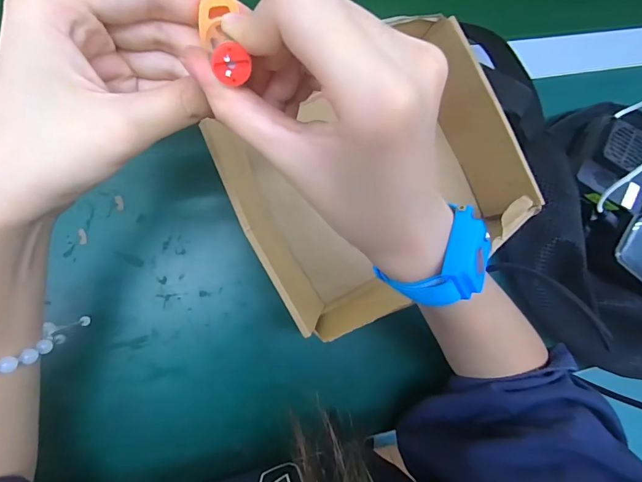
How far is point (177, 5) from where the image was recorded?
155 mm

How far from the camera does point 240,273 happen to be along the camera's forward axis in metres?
0.325

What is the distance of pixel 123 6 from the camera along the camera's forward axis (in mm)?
146

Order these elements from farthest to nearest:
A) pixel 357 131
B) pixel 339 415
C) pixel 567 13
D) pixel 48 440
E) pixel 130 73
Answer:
1. pixel 567 13
2. pixel 48 440
3. pixel 339 415
4. pixel 130 73
5. pixel 357 131

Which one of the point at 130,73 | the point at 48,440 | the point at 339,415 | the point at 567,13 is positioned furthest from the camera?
the point at 567,13

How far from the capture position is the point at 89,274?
0.302m

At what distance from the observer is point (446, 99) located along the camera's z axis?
0.355 m

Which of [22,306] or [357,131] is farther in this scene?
[22,306]

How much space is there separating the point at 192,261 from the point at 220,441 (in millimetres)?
156

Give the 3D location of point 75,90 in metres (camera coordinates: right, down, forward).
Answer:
(-0.094, -0.058, 0.145)

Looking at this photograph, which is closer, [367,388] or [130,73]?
[130,73]

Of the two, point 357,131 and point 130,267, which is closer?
point 357,131

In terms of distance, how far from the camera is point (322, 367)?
33.9 centimetres

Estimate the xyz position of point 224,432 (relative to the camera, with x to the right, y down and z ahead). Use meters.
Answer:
(-0.083, 0.163, 0.328)

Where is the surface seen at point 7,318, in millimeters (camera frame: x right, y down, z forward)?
(-154, 38, 184)

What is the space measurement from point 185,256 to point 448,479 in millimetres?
251

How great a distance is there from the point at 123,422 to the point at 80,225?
160mm

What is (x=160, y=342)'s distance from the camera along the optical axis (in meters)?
0.309

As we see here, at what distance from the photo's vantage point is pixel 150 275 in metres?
0.313

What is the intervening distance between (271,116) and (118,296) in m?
0.235

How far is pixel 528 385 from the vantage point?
0.866 ft

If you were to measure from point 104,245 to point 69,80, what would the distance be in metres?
0.193

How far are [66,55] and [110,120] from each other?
2.8 cm
